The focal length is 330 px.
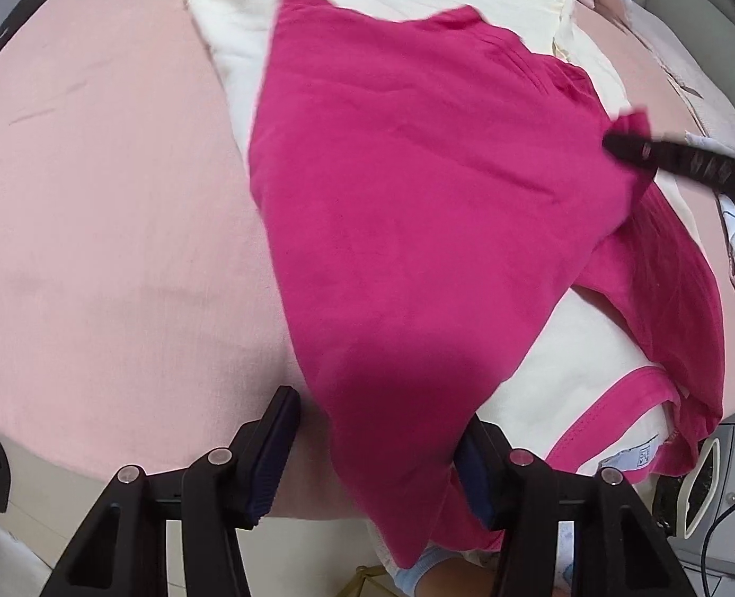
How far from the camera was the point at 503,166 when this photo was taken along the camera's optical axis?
0.130 metres

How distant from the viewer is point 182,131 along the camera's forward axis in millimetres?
136

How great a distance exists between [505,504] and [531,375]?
0.076m

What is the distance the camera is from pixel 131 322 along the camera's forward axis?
0.112 meters

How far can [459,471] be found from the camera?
92 mm

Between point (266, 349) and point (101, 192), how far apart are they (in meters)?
0.127

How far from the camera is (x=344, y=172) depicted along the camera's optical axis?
117 mm

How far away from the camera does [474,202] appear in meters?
0.124

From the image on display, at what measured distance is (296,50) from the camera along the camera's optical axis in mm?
134

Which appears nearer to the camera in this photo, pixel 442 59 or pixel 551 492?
pixel 551 492

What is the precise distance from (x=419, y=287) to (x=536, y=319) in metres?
0.052

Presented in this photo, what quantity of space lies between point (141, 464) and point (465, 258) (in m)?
0.155

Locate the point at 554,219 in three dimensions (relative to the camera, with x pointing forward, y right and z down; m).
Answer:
(0.129, 0.085, -0.037)

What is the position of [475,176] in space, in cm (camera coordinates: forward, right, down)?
(12.9, 4.7, -5.3)

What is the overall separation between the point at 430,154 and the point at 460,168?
0.014 metres

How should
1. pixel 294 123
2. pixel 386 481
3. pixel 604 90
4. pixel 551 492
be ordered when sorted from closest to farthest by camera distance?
pixel 551 492 → pixel 386 481 → pixel 294 123 → pixel 604 90

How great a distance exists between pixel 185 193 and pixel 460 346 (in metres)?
0.133

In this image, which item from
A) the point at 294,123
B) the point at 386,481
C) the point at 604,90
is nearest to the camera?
the point at 386,481

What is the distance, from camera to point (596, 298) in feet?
0.449

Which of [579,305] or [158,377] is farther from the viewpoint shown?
[579,305]

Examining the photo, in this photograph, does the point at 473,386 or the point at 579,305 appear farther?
the point at 579,305

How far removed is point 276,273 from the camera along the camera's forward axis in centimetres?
11.0

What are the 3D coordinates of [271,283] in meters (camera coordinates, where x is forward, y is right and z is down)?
(0.125, -0.038, -0.006)
